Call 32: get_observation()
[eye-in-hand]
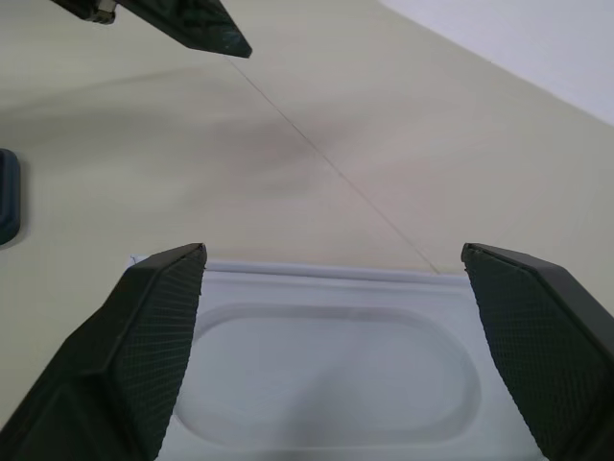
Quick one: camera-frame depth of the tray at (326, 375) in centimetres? ~15.9cm
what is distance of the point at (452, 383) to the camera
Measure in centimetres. ~16.3cm
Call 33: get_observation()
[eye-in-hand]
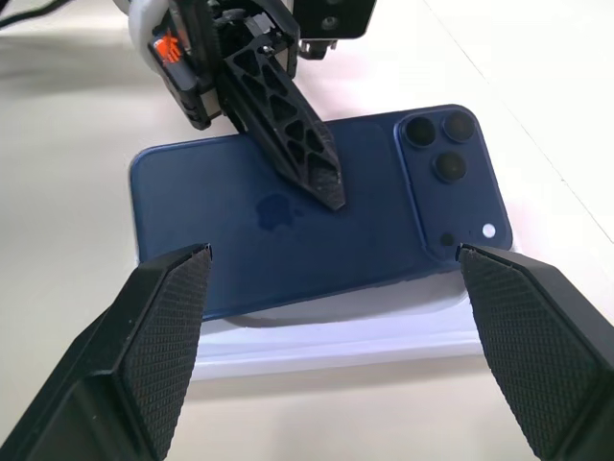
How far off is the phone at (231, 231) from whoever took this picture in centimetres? ~15.6cm
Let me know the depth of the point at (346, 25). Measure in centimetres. ~18.9cm
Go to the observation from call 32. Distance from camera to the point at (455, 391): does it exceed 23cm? No
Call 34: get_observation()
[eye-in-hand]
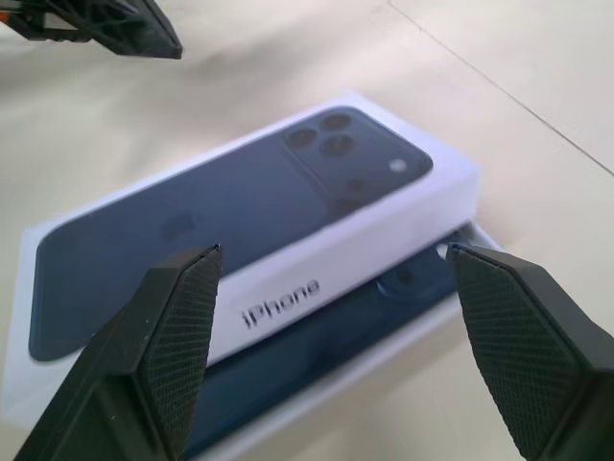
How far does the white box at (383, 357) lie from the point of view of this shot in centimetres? ~14.5cm
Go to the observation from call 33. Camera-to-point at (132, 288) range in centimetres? ~7.1cm
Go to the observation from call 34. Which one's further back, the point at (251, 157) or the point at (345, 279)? The point at (251, 157)
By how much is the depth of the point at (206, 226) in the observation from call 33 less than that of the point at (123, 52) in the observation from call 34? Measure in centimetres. 2.5cm
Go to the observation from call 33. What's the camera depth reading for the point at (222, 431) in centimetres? ~14.4cm
